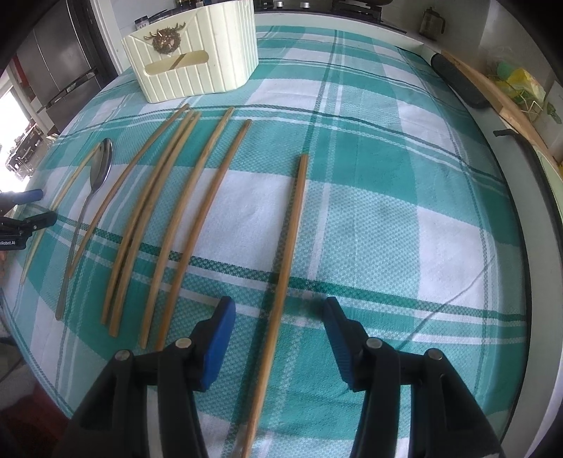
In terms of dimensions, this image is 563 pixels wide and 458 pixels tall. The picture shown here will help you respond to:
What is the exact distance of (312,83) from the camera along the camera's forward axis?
8.75 inches

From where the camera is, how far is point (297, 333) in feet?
0.39

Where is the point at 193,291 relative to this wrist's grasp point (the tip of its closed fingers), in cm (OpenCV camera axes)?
(-5.5, -0.6, 0.0)

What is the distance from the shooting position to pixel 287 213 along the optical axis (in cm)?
14.8

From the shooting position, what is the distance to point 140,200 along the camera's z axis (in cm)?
15.5

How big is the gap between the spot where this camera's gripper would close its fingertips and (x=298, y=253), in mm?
33

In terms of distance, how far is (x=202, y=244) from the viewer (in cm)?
14.2

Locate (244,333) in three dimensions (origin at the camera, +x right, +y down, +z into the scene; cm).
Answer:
(-2.0, 5.3, 11.9)

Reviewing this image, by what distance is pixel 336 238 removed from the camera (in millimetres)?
139

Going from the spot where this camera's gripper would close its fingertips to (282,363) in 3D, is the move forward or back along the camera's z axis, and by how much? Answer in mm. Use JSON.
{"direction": "back", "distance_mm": 18}

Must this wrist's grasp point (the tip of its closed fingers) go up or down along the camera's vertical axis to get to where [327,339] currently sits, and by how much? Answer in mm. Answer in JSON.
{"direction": "down", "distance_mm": 20}

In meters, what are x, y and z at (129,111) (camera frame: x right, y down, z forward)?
(-0.232, -0.207, 0.231)

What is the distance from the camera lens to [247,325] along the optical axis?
0.12m

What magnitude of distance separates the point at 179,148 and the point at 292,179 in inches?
4.50

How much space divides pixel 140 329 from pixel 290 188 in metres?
0.15

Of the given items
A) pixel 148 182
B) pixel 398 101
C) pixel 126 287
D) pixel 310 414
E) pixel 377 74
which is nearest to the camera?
pixel 310 414

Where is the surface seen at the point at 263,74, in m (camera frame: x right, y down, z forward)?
(-0.021, -0.240, 0.238)

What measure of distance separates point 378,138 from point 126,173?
9.94 inches

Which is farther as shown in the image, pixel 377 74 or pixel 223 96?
pixel 377 74

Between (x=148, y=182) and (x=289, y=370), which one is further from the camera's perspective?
(x=148, y=182)

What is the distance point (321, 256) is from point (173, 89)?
0.928 ft

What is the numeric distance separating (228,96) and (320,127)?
12.6 centimetres

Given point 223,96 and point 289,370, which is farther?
point 223,96

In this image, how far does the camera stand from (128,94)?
264 millimetres

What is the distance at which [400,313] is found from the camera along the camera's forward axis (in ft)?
0.39

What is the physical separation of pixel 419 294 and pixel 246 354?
119mm

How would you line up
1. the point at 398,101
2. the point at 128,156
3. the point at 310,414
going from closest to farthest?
the point at 310,414
the point at 128,156
the point at 398,101
